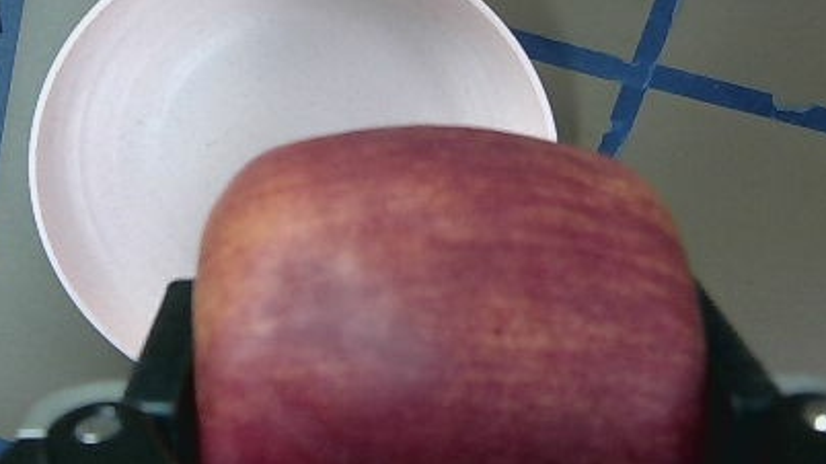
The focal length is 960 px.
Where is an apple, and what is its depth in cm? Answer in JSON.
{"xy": [451, 331], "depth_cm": 11.5}
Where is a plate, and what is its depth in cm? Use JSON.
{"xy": [264, 37], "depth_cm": 36.2}
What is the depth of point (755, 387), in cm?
11.7
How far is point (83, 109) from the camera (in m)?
0.360
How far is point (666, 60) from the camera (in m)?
0.371
